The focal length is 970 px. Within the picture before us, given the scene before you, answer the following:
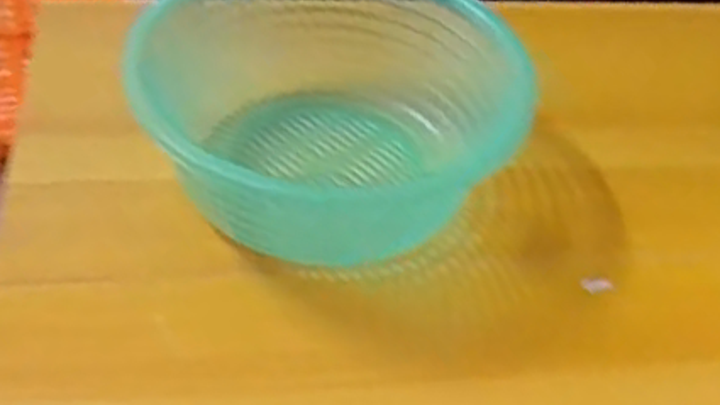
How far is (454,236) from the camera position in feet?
1.980

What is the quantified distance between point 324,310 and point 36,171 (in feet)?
0.682

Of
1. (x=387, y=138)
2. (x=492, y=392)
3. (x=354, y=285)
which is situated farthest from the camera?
(x=387, y=138)

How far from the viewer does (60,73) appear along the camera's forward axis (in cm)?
66.6

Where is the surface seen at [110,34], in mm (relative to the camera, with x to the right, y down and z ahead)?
(-175, -118, 688)

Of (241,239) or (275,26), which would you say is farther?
(275,26)

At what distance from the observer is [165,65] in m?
0.621

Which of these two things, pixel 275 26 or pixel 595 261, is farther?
pixel 275 26

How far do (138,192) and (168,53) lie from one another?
92 millimetres

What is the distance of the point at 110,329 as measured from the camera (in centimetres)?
55.5

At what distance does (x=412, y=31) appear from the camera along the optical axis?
2.369ft

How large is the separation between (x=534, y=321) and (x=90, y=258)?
272 mm

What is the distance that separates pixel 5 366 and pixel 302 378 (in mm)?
160

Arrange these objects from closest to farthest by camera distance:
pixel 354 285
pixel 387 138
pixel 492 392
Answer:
pixel 492 392 → pixel 354 285 → pixel 387 138

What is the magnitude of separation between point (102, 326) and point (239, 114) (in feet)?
0.642

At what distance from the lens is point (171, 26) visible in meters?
0.610

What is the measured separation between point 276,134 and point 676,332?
286 mm

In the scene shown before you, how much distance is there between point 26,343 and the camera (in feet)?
1.758

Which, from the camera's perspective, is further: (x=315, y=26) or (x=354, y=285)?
(x=315, y=26)

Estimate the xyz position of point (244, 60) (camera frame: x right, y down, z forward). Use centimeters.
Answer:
(-7.8, -9.6, 66.0)

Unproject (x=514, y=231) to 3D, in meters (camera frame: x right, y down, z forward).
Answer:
(0.100, 0.019, 0.624)

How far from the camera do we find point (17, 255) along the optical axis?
570 mm

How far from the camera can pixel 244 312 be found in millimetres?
578
